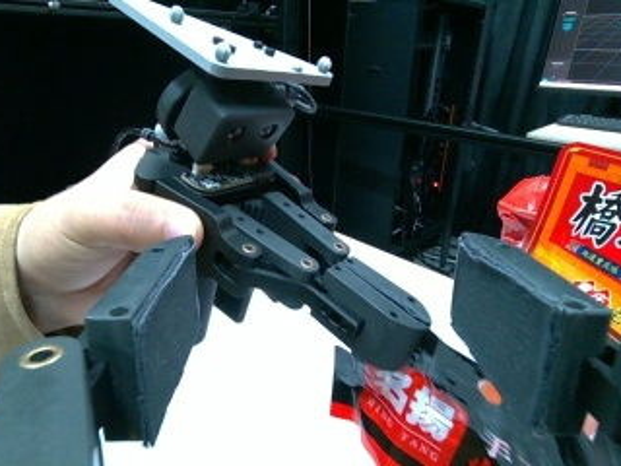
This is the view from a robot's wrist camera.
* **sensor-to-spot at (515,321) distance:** 8cm
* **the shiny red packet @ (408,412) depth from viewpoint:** 15cm
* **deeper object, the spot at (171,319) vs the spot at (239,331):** the spot at (239,331)
